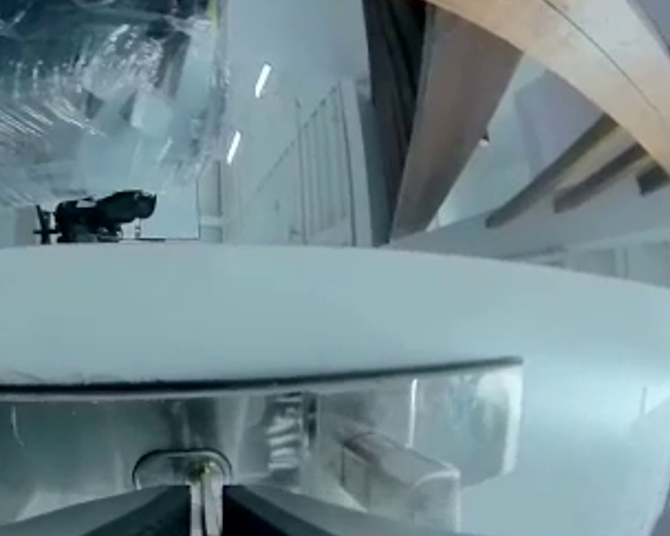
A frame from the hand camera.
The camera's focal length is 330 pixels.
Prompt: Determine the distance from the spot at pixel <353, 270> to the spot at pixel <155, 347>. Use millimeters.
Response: 79

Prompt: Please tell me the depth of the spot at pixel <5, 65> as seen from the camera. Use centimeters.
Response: 41

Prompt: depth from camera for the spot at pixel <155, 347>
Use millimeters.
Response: 94

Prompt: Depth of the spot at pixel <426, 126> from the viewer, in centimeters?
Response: 95

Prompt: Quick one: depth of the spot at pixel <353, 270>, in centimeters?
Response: 13

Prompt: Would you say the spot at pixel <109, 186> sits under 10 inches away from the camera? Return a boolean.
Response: false

